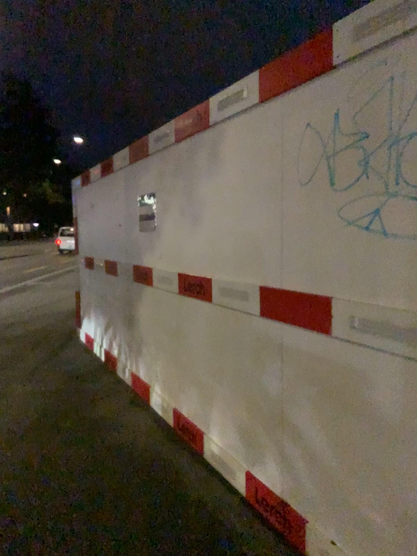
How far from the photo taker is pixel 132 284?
4.15 meters

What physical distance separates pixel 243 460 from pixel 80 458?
1.06 m

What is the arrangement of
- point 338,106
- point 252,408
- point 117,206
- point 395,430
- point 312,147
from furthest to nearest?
point 117,206 > point 252,408 > point 312,147 > point 338,106 > point 395,430

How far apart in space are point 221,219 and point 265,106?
2.23 feet

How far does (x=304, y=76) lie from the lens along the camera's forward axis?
1.87 metres

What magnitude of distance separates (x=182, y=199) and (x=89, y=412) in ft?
5.91

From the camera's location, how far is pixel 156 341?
3697 mm

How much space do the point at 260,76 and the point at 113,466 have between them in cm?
229

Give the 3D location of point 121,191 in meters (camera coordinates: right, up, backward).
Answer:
(-0.80, 0.76, -4.36)

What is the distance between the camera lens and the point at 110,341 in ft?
15.9

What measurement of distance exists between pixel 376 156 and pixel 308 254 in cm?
50

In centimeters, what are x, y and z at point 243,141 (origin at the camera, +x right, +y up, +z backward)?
(18, 66, -234)

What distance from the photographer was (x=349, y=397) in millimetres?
1737

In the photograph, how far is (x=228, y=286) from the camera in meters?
2.56

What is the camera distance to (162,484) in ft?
8.38

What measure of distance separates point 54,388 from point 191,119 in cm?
265

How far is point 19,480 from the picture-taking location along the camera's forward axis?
264 centimetres

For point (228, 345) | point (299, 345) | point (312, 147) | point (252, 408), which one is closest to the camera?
point (312, 147)

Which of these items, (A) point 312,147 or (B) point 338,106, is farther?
(A) point 312,147

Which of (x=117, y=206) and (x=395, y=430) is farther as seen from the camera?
(x=117, y=206)

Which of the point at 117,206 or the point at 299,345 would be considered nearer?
the point at 299,345

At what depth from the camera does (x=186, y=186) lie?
3.03m

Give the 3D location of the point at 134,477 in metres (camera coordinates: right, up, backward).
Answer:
(-0.41, -1.16, -2.63)
